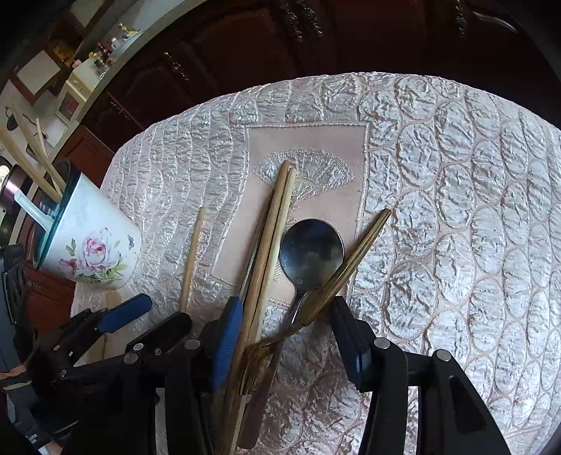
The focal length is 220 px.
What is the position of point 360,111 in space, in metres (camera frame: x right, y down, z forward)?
(0.054, -0.096, 0.121)

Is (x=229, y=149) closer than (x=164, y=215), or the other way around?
(x=229, y=149)

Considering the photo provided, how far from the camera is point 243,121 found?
16.4 cm

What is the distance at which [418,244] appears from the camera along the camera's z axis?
4.35 inches

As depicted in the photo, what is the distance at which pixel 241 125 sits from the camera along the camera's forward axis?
166 millimetres

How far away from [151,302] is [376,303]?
18.4cm

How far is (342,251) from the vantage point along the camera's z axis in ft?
0.410

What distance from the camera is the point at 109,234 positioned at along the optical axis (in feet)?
0.558

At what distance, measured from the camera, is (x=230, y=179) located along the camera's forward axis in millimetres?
182

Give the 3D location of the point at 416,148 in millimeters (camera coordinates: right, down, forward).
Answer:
(88, -66, 110)

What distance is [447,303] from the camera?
9.3 centimetres

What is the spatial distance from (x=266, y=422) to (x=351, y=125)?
0.668 ft

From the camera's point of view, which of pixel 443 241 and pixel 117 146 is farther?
pixel 117 146

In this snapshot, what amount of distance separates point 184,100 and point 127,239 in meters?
0.702

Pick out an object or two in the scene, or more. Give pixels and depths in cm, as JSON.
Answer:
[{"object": "gold fork", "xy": [337, 280], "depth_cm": 11.8}]

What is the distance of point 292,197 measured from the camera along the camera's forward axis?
0.495ft

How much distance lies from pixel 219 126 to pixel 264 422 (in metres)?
0.242

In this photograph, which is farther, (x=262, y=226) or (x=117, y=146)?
(x=117, y=146)
